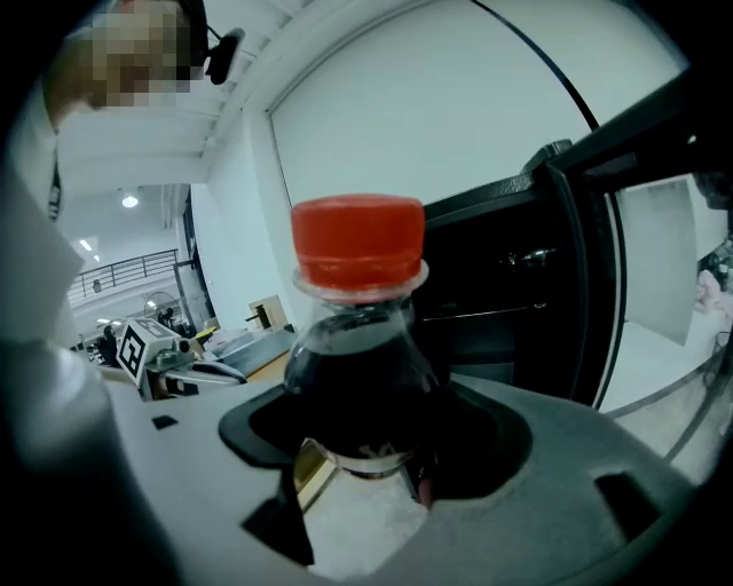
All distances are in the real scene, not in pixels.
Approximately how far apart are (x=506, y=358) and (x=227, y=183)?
223.7 cm

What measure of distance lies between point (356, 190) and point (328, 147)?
370 millimetres

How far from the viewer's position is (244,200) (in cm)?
106.6

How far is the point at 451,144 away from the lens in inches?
21.98

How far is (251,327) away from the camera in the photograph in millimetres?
1556

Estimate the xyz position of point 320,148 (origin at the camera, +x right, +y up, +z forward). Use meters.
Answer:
(-0.295, 0.873, 0.874)

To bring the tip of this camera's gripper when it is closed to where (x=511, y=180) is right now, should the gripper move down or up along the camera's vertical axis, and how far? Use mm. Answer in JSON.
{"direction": "up", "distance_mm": 173}

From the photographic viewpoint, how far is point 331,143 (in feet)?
2.72

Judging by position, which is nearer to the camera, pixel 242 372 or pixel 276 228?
pixel 242 372

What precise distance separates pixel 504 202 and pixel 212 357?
3.840ft

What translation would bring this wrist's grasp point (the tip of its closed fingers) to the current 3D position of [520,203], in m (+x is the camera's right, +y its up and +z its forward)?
(0.176, 0.149, 0.036)

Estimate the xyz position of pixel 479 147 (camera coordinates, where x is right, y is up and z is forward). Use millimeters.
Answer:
(450, 576, 508)

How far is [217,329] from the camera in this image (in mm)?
2341

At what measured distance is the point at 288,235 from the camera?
1.10 meters

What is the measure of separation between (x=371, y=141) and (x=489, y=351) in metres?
1.05

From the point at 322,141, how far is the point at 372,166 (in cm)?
43.4

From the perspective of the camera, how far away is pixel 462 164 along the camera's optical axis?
0.57 m

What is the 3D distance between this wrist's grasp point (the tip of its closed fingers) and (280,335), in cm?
99.8

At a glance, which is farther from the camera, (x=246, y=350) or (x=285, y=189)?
(x=285, y=189)

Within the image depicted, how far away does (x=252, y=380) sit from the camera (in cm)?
66.5

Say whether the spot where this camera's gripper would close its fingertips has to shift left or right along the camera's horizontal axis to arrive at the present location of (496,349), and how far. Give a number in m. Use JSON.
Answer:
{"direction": "right", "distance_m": 0.406}

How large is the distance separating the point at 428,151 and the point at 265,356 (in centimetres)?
128.9

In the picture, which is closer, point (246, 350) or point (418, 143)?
point (418, 143)

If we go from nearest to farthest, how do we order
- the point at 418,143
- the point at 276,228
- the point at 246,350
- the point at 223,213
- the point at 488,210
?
the point at 488,210 → the point at 418,143 → the point at 246,350 → the point at 276,228 → the point at 223,213

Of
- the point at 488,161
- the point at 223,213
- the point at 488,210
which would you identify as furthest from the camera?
the point at 223,213

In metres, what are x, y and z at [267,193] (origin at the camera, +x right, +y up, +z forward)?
(-0.691, 0.656, 1.003)

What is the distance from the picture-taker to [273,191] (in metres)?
1.04
